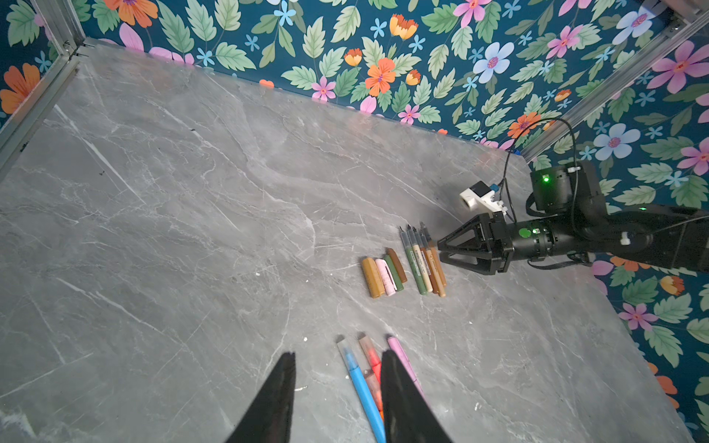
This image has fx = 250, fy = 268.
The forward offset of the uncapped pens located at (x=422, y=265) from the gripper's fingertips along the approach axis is 29.9 cm.
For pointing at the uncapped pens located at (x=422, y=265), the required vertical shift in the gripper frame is down.
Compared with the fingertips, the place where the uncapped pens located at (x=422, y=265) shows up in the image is higher.
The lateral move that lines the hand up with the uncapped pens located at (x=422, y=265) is 15.0 cm to the right.
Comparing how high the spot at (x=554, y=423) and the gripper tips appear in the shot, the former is lower.
